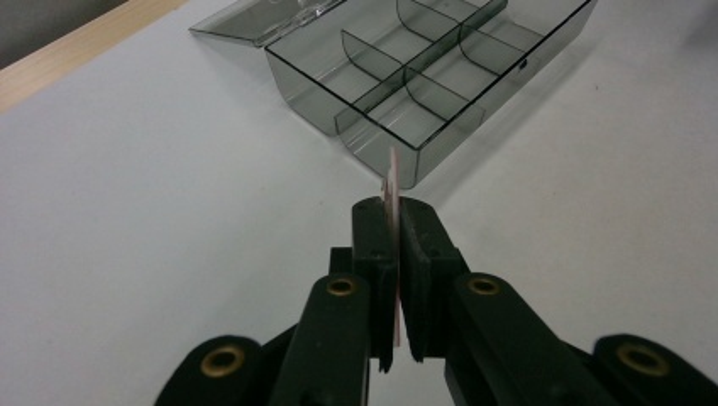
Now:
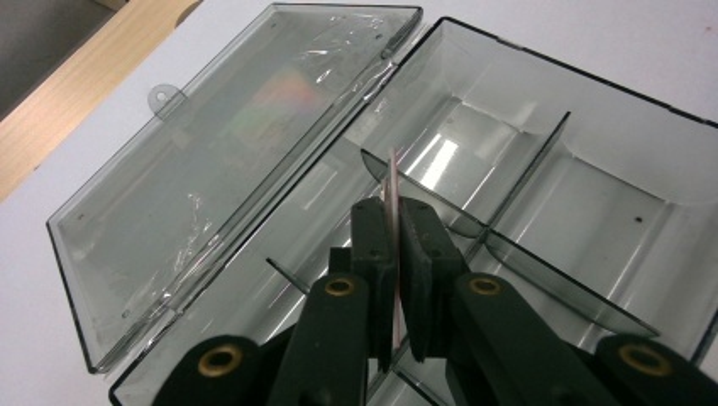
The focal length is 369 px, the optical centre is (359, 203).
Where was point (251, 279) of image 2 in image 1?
[329, 42]
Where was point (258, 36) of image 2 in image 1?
out of view
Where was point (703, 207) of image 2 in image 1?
[577, 47]
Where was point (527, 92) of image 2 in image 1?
out of view
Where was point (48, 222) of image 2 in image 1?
[187, 31]
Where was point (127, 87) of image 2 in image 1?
out of view
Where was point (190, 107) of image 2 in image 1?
out of view
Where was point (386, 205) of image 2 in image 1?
on the gripper
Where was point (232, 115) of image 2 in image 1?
out of view
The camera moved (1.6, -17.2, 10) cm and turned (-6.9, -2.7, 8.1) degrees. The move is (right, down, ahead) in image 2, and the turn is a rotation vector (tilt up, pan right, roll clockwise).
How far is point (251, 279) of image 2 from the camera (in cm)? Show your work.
Match in image 1: (329, 42)
Lens distortion: small
With the camera's turn undone = (329, 42) rotated by (6.9, 2.7, -8.1) degrees = (318, -8)
Shift in y = -8 - 279 = -287 px
Pixels from centre = -8 - 203 = -211 px
Depth = (focal length · move down - pixels from centre · move ahead) / shift = (369 · (-17.2) - (-211) · 10) / (-287) = (-6346.8 - (-2110)) / (-287) = -4236.8 / (-287) = 14.8 cm
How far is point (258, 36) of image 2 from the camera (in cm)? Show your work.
Match in image 1: out of view, so can't triangulate
Depth ≈ 22.7 cm
